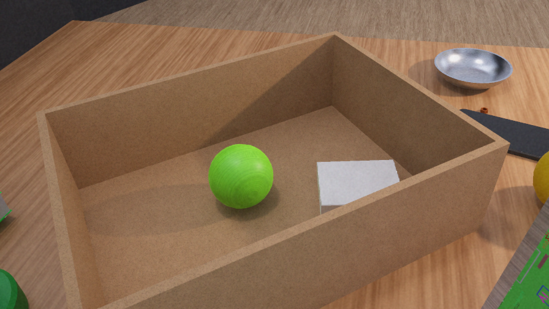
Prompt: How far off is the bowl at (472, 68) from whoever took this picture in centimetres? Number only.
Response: 76.8

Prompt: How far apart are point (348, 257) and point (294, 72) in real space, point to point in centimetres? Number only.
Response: 31.0

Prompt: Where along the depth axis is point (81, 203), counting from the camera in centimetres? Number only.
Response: 55.6

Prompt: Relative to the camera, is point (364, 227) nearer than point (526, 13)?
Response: Yes

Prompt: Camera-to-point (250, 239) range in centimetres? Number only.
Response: 50.3

